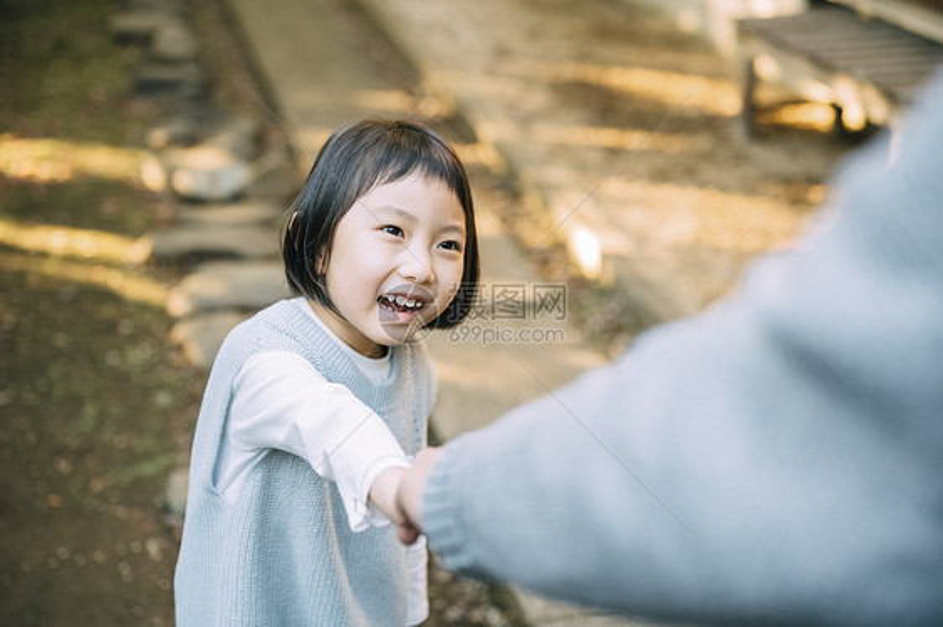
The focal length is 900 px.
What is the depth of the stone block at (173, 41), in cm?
627.3
